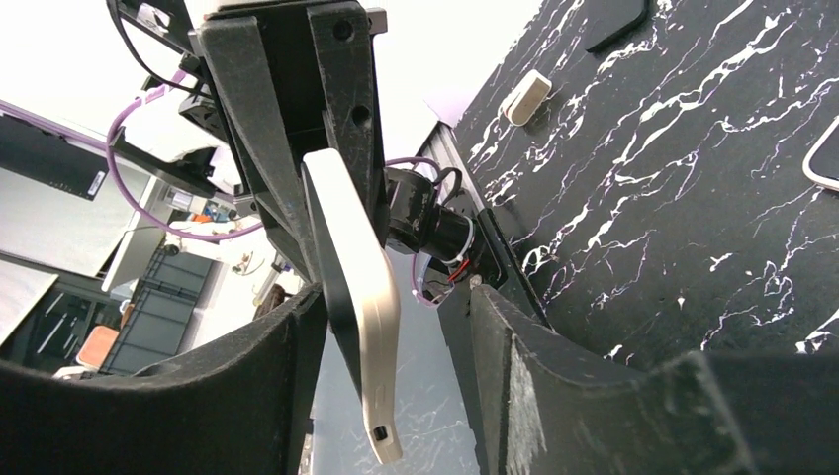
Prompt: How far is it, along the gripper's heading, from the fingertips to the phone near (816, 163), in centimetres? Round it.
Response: The approach-axis offset between the TCP and the phone near (816, 163) is 11 centimetres.

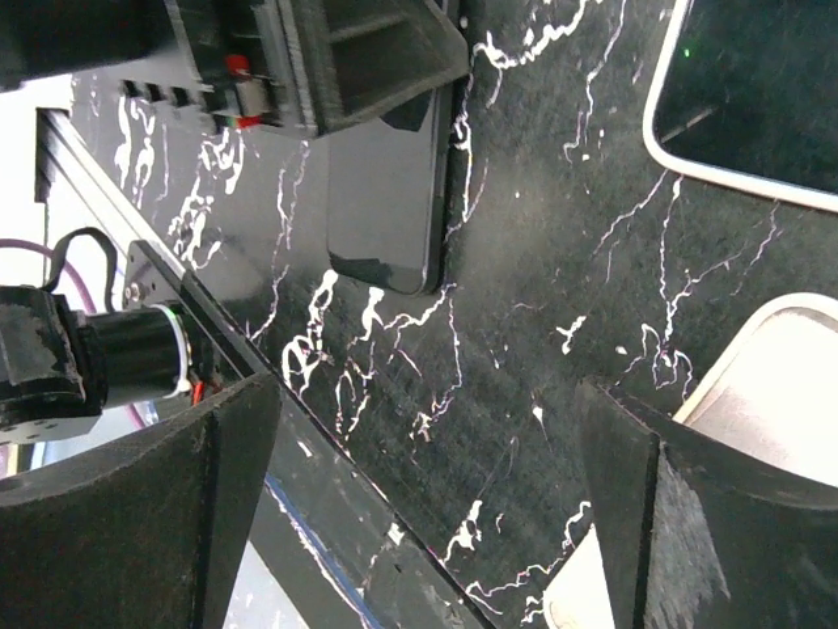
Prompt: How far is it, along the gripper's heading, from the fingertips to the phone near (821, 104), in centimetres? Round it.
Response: The approach-axis offset between the TCP and the phone near (821, 104) is 5 centimetres.

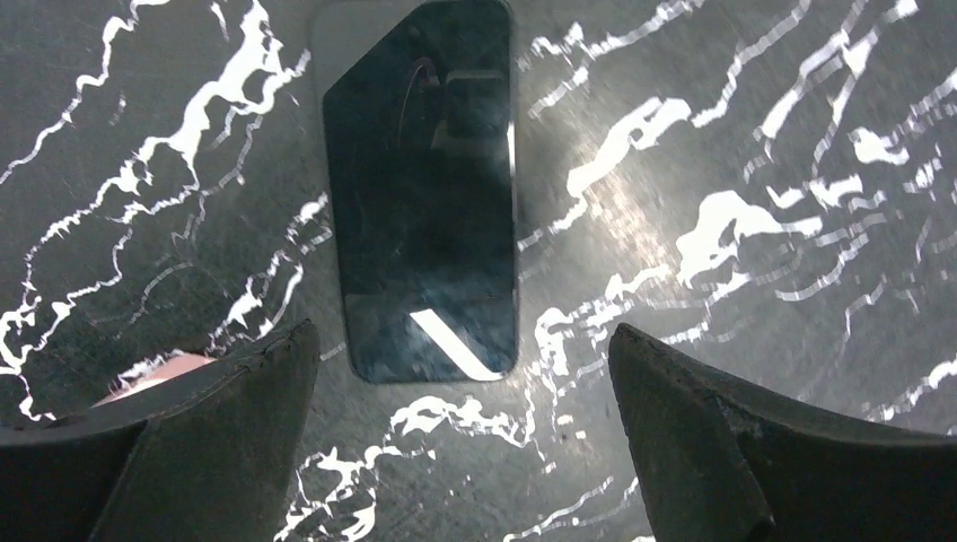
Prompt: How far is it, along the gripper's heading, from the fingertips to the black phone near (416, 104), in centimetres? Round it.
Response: The approach-axis offset between the TCP and the black phone near (416, 104) is 8 centimetres.

